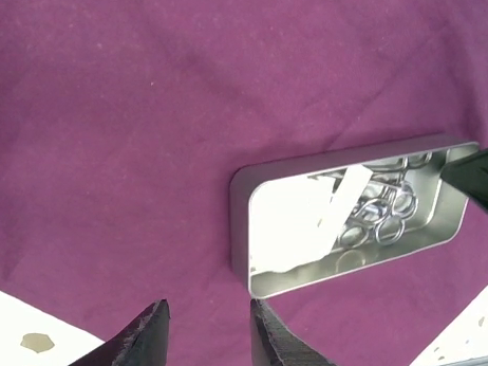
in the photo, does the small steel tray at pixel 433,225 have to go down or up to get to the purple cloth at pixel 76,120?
up
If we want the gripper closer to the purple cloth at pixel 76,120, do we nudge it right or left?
left
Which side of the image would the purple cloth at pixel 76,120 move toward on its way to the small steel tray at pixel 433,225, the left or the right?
right
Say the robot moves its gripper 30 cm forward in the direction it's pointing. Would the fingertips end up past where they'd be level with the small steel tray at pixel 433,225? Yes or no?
yes
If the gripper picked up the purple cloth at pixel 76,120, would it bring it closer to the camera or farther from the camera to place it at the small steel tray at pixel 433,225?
farther
